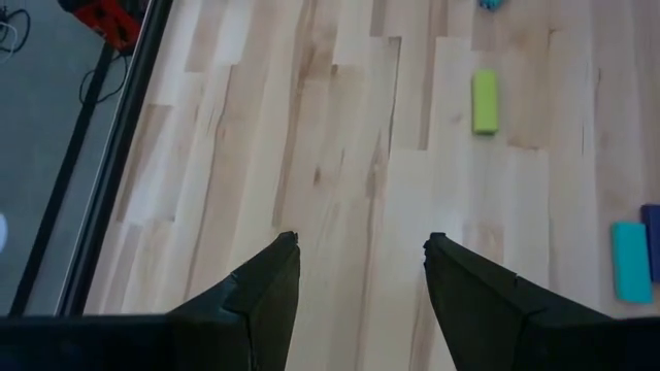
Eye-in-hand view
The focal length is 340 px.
Prompt: I need to know whether the yellow-green block is less than 0.1 m from the hand's fingertips.
Response: No.

